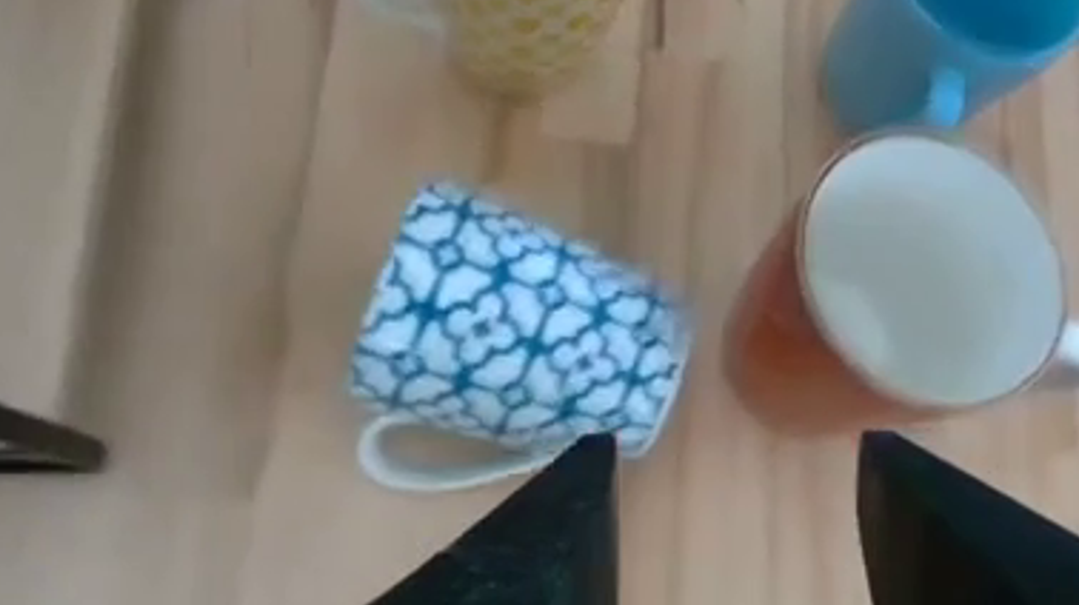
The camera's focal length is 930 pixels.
which direction does the pale mug at pixel <900, 321> need to be dragged to reach the patterned blue-and-white mug at pixel <526, 343>, right or left?
Answer: left
Does the width of the patterned blue-and-white mug at pixel <526, 343> fall short of 4.7cm?
Answer: no
